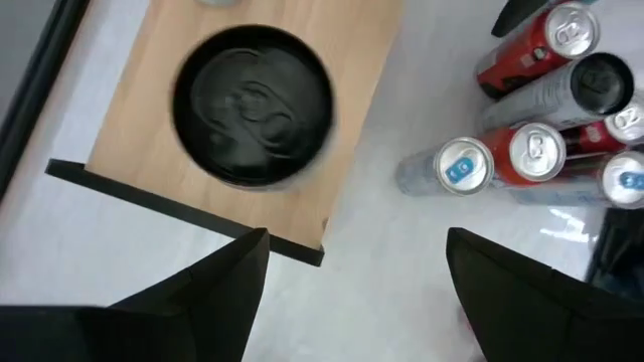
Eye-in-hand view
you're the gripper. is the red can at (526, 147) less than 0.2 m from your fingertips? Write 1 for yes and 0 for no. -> 0
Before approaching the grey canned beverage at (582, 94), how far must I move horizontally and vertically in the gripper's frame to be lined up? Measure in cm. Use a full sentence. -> To line the gripper up with the grey canned beverage at (582, 94) in its own frame, it should move 20.4 cm right and 3.4 cm up.
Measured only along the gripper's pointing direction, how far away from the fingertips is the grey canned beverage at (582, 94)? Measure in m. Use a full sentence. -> Along where the gripper points, the separation between its tips and the grey canned beverage at (582, 94) is 0.183 m.
